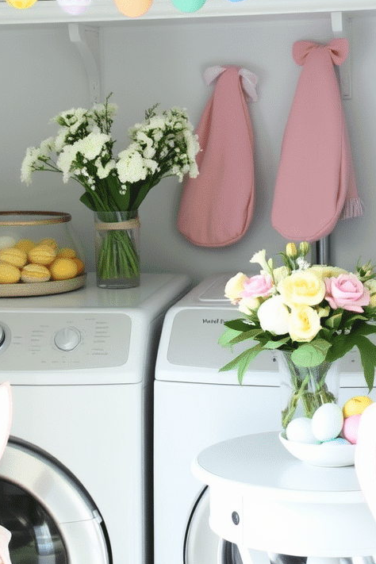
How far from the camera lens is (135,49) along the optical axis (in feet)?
9.78

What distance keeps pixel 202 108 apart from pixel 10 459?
1134 millimetres

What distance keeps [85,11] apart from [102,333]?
29.9 inches

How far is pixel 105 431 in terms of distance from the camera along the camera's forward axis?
7.52ft

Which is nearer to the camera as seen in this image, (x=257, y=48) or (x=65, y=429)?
(x=65, y=429)

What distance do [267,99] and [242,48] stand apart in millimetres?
148

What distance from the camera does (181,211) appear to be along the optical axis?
2.95m

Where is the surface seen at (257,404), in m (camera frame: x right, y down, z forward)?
(0.14, 0.25, 2.29)

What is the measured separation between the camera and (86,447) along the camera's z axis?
2297 mm

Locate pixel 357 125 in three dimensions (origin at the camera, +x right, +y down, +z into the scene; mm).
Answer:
(432, -399, 2898)

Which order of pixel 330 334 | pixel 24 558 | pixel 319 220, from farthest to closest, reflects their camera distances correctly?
pixel 319 220 → pixel 24 558 → pixel 330 334

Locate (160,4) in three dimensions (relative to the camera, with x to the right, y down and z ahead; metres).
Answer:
(-0.06, -0.62, 2.51)

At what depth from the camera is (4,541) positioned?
6.37 ft

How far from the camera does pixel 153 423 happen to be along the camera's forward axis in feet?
7.73

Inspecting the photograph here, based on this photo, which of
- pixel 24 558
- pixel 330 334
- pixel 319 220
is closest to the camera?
pixel 330 334

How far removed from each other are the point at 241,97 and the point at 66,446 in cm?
107

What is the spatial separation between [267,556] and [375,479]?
407mm

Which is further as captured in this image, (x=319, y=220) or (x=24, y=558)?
(x=319, y=220)

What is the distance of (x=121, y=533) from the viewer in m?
2.31

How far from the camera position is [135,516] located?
2.31 m

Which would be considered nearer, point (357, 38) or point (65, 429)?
point (65, 429)

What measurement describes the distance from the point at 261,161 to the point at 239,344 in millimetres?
700

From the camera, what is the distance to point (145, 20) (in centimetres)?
280
